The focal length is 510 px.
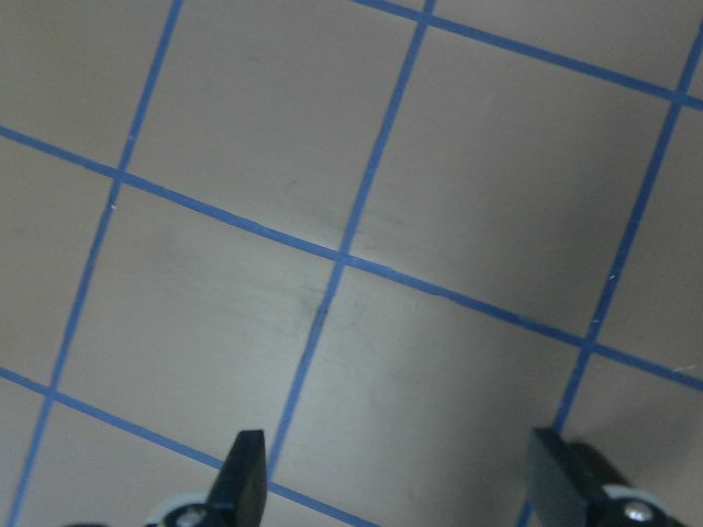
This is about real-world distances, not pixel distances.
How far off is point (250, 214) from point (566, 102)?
320 mm

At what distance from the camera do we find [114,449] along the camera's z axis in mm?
530

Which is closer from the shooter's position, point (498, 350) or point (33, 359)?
point (498, 350)

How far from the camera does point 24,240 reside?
0.54 meters

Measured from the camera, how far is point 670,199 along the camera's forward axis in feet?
1.52

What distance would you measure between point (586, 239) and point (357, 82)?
0.866 feet

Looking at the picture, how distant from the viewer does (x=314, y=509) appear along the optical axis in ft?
1.65

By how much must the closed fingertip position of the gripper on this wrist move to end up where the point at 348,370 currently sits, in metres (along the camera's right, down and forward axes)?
(-0.019, 0.048, 0.342)

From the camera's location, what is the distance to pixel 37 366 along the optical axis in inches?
21.17

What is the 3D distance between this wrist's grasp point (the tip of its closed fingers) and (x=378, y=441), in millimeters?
362

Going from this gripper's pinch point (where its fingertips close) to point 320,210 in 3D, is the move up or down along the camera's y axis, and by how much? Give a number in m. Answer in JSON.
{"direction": "up", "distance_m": 0.110}

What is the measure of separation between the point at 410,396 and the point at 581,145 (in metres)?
0.29

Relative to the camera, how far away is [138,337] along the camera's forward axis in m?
0.53

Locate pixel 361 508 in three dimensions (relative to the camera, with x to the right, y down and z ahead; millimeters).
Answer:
(6, 243, 501)

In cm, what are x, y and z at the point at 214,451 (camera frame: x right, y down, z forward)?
(-14.4, 19.2, 51.6)

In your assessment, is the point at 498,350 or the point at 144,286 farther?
the point at 144,286

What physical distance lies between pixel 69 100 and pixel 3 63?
3.48 inches

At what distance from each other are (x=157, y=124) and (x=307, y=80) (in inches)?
6.25

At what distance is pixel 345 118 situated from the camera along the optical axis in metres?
0.50

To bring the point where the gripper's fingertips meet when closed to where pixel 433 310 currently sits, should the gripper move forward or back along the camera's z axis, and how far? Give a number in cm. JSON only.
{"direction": "forward", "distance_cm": 33.1}

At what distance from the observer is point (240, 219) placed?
50.9 cm

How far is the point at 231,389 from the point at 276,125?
0.27m

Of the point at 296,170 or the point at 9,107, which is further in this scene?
the point at 9,107

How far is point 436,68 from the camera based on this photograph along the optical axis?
19.08 inches

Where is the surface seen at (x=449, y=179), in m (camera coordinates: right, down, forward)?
(0.090, -0.080, 0.488)
